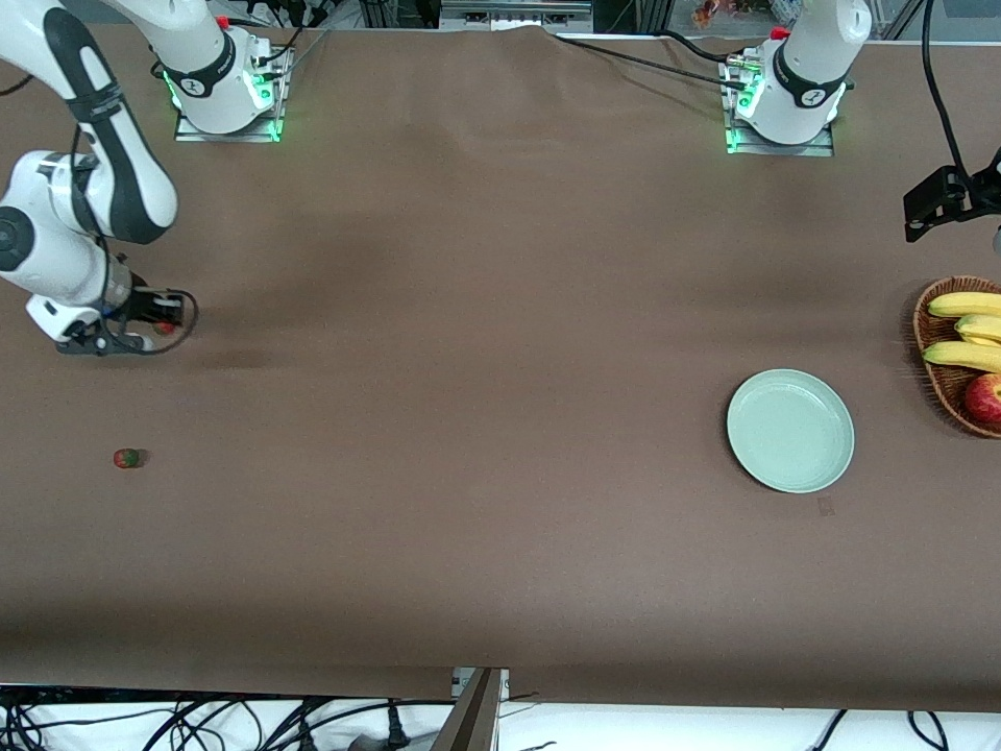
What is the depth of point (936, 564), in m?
1.014
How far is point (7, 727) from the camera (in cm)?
92.9
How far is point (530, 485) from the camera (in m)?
1.049
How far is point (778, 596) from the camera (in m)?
0.996
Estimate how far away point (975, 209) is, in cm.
59.4
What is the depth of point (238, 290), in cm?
115.5
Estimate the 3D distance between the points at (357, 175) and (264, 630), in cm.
77.5
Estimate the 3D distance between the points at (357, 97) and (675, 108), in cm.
59.7
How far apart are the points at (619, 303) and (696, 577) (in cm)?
45.3
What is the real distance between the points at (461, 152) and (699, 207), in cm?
43.6
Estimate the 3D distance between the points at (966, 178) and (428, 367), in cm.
75.7
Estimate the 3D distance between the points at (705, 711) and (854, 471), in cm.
42.6
